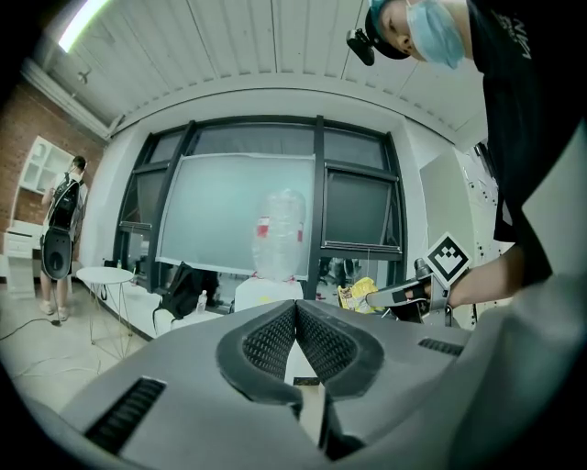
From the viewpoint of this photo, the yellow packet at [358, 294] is 272 mm away.
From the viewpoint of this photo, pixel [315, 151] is 1393 mm away.
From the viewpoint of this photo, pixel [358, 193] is 1475 mm away.
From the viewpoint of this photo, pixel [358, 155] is 1568 mm away.
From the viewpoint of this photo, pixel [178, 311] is 888 mm away.
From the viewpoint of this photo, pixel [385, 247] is 1271 mm away.
